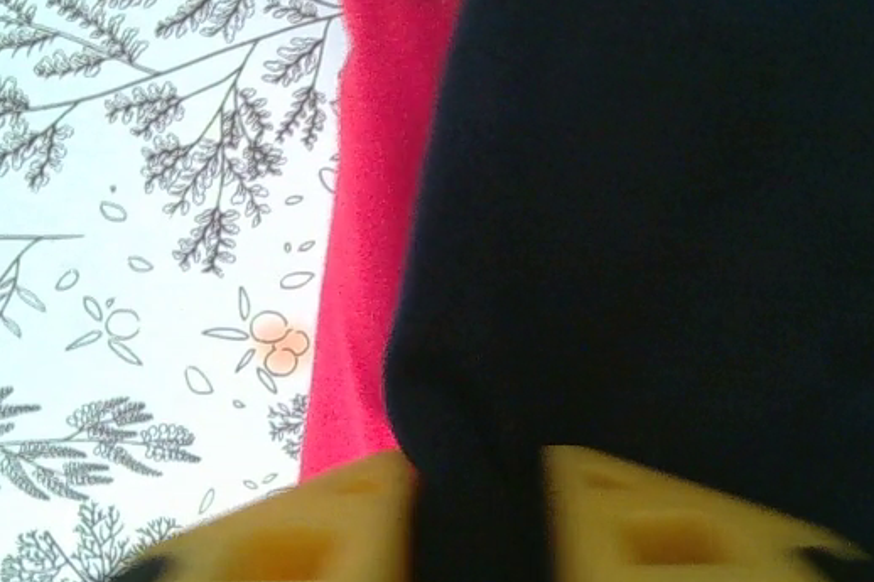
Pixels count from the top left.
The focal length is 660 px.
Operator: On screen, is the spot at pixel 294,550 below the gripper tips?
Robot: yes
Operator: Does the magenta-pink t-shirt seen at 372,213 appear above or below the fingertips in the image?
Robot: above
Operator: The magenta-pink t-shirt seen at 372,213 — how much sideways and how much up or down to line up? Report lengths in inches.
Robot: 0.8 to the left, then 0.8 up
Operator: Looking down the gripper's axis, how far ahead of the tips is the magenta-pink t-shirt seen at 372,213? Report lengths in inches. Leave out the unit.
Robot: 1.9
